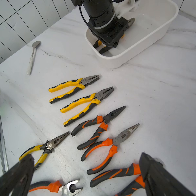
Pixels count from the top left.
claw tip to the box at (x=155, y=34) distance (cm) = 35.5
